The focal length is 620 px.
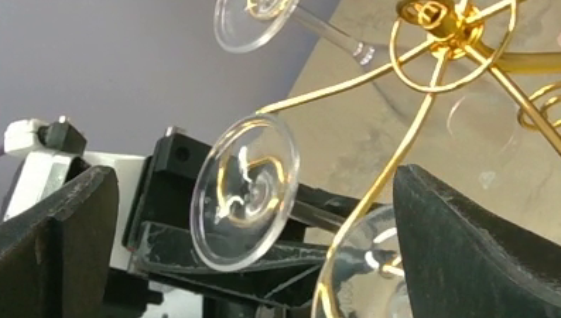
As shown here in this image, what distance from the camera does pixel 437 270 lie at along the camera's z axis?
0.117 metres

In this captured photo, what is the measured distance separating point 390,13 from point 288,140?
537 millimetres

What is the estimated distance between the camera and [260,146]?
0.270 metres

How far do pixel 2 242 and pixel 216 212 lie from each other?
18.2 cm

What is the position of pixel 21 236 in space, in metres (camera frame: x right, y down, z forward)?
(-0.041, 0.012, 0.097)

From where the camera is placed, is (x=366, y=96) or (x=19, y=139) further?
(x=366, y=96)

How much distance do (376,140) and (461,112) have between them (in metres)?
0.106

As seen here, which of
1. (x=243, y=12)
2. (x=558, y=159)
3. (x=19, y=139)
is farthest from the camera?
(x=558, y=159)

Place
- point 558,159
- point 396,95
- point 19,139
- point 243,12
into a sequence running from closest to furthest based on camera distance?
1. point 19,139
2. point 243,12
3. point 558,159
4. point 396,95

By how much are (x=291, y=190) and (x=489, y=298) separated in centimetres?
16.1

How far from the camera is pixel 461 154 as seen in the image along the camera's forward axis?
60.7 centimetres

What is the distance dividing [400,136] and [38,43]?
419 mm

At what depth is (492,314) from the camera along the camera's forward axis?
0.090 metres

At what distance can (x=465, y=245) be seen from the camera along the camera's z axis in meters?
0.100

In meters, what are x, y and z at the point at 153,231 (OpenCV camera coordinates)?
(-0.061, 0.034, 0.296)

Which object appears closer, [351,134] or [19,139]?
[19,139]

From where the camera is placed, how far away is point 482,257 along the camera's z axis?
93 millimetres

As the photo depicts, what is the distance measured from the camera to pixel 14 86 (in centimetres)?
68.5

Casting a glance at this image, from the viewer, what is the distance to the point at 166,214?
1.021 feet

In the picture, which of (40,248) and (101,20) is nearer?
(40,248)

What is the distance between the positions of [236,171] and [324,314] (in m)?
0.086

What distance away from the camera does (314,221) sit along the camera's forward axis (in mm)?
315

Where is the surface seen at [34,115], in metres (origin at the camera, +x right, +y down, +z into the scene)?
(-0.289, -0.052, 0.708)
